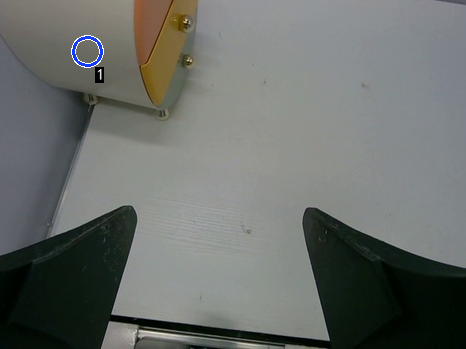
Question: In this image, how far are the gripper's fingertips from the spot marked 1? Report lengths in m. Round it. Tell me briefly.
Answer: Estimated at 0.26 m.

